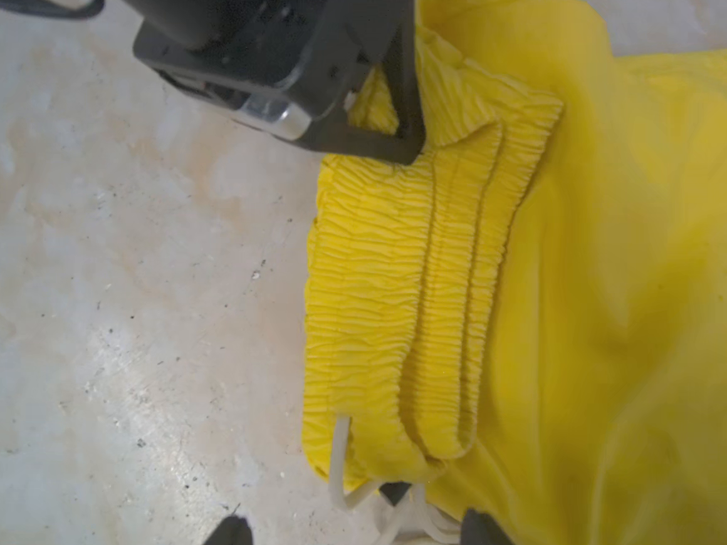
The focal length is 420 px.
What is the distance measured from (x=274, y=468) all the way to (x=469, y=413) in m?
0.094

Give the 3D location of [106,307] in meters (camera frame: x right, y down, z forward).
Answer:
(-0.126, 0.016, 0.205)

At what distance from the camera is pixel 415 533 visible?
0.644ft

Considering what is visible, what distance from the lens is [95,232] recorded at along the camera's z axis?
0.210m

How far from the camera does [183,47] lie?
117 millimetres

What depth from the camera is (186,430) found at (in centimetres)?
19.8

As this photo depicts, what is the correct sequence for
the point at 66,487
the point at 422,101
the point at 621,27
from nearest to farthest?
the point at 422,101
the point at 66,487
the point at 621,27

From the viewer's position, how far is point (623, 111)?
204 mm

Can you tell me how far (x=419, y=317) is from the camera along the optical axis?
174 mm

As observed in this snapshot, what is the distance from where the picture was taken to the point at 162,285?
8.19 inches

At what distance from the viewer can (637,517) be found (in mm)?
185

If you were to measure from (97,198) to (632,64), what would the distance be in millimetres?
287

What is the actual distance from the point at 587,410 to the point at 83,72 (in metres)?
0.297

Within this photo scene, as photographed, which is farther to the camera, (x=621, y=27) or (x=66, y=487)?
(x=621, y=27)

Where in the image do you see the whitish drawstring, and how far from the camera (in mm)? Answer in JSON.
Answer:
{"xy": [392, 527], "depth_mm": 194}

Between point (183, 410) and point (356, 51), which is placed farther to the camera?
point (183, 410)

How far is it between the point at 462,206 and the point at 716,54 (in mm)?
178

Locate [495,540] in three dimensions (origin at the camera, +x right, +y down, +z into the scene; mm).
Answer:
(25, 47, 80)
